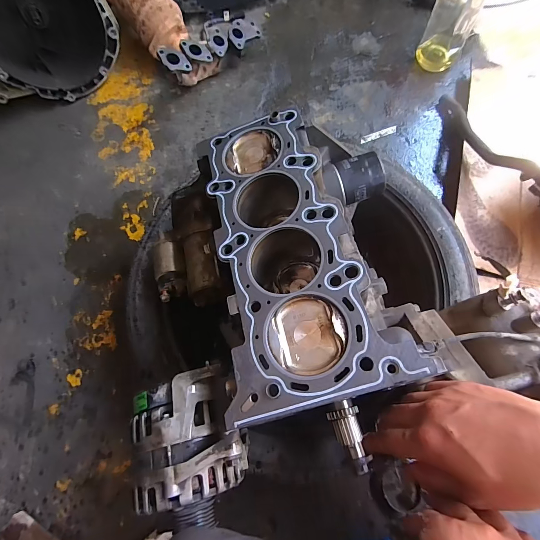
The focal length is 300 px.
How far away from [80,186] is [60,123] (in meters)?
0.234

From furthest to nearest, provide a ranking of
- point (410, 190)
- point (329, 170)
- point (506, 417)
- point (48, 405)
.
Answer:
1. point (48, 405)
2. point (410, 190)
3. point (329, 170)
4. point (506, 417)

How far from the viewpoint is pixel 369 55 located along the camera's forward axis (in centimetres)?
89.3

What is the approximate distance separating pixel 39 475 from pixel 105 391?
187 millimetres

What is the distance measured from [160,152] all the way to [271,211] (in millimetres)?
546

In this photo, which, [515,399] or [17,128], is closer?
[515,399]

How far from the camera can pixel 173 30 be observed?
81.8cm

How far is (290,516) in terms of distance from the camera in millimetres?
564

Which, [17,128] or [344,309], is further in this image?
[17,128]

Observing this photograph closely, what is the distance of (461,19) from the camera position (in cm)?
74.1

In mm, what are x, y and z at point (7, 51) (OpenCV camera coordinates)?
(-663, -552, 774)

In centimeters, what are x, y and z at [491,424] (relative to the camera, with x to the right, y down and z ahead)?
(16.0, 11.1, 21.8)

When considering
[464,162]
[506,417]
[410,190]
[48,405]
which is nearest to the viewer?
[506,417]

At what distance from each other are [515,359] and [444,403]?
178 mm

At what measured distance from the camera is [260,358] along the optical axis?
0.280m

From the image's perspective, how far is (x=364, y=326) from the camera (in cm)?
26.7

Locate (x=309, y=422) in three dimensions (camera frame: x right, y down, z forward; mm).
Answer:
(60, 234, 465)

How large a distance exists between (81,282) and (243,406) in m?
0.632

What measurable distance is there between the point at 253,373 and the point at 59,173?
856mm

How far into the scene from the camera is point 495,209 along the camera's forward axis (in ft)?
2.246

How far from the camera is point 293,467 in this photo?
0.461 m

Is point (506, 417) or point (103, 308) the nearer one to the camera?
point (506, 417)

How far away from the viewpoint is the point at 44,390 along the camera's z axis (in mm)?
657
